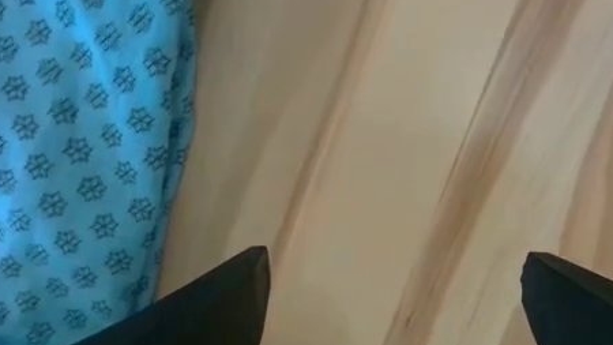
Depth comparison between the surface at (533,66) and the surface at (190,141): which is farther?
The surface at (190,141)
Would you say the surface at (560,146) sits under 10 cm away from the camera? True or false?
False
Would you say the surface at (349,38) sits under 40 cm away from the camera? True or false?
True
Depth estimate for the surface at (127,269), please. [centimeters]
18.5 cm
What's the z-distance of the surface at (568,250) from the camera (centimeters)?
16.7 cm
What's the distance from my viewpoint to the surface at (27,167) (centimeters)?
18.1 cm
